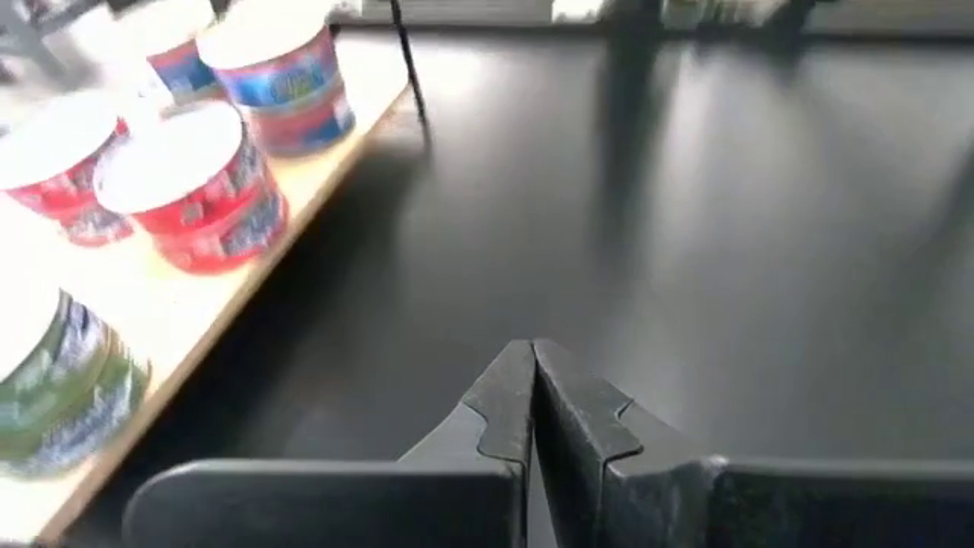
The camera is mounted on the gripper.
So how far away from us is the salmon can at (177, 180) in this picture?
Around 264 mm.
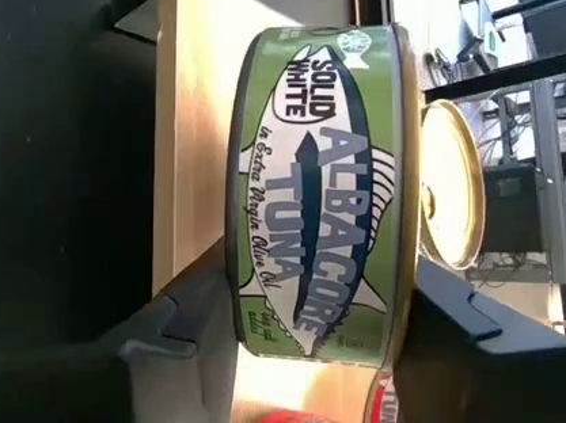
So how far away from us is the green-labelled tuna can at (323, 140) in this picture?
Around 75 mm.
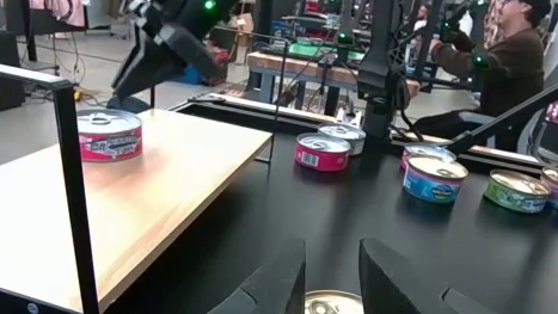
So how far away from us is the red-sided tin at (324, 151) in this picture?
Around 591 mm.
